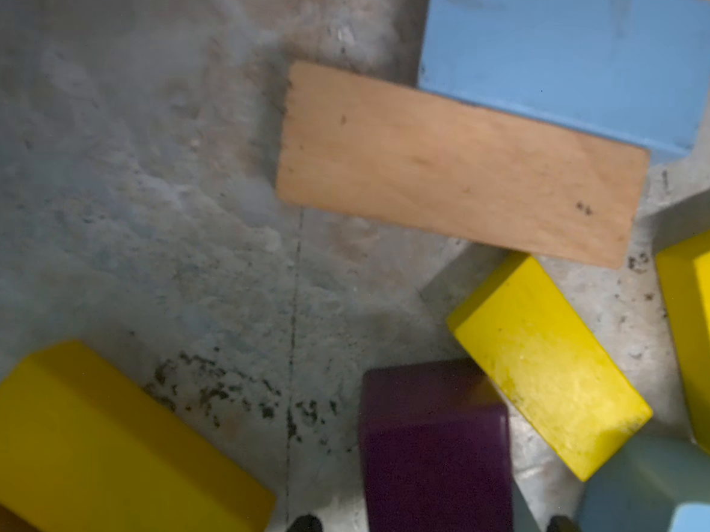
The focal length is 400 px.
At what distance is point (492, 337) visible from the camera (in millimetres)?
86

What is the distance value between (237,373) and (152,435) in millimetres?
20

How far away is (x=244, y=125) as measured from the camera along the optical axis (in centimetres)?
9.9

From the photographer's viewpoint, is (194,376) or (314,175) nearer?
(314,175)

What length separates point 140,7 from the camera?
9.8 cm

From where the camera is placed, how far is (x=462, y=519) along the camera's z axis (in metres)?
0.073

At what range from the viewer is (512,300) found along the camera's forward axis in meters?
0.085

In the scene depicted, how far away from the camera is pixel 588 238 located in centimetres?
8.1

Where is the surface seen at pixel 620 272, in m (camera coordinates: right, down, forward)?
(0.069, 0.001, 0.094)

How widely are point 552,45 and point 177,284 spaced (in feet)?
0.311

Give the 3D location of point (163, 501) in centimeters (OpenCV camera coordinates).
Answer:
(-4.0, 4.8, 9.4)

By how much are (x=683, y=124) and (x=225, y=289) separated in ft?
0.352

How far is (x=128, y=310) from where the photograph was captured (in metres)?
0.105

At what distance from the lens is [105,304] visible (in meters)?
0.105

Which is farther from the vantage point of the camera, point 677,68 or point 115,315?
point 115,315

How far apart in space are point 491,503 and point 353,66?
9.2cm

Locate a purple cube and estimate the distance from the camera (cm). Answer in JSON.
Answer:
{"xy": [435, 465], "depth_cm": 7.3}
